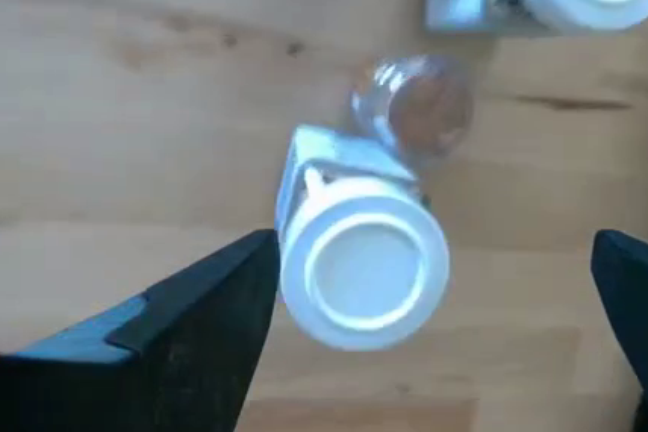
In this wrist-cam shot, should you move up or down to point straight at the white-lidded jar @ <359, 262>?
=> Down.
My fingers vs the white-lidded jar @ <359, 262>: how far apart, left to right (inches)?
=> 0.8 inches to the left.
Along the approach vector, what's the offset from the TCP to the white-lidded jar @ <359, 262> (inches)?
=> Roughly 0.5 inches.
